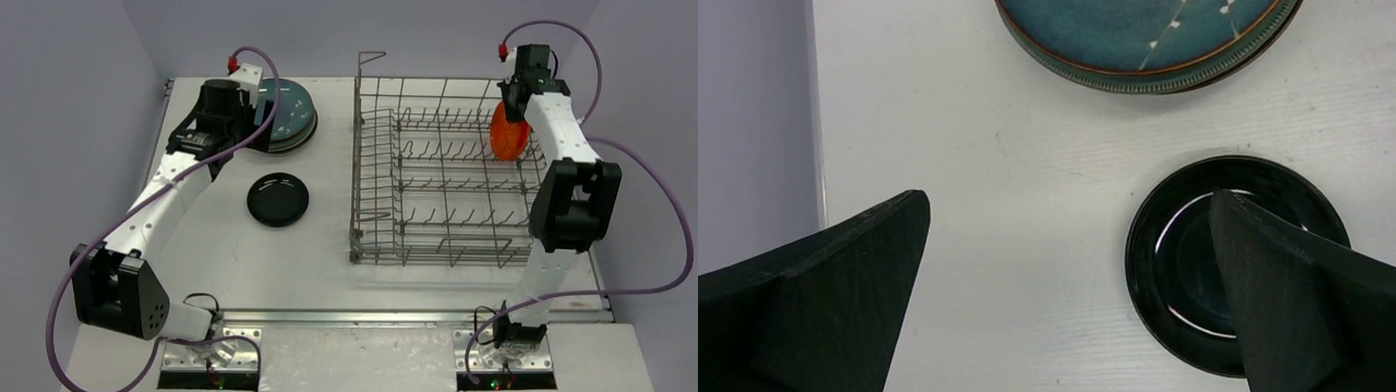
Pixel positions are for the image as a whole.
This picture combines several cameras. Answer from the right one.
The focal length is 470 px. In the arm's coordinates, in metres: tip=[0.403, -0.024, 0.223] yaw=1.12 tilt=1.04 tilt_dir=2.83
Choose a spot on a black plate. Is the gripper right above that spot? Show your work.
Black plate: at (1191, 262)
Spot straight below the gripper: (1144, 206)
Error right in the picture ≈ 0.032 m
Error up in the picture ≈ -0.041 m
Picture right, in the arm's axes = (cos(yaw), sin(yaw)) = (cos(1.12), sin(1.12)) = (0.436, 0.900)
Picture up, in the arm's axes = (-sin(yaw), cos(yaw)) = (-0.900, 0.436)
Move = error right × picture right + error up × picture up = 0.032 × (0.436, 0.900) + (-0.041) × (-0.900, 0.436) = (0.051, 0.011) m
New position = tip + move = (0.403, -0.024) + (0.051, 0.011) = (0.454, -0.013) m
Length of the move = √(0.051² + 0.011²) = 0.052 m
Lined up (within 0.02 m)? 0.052 ≥ 0.02, so no
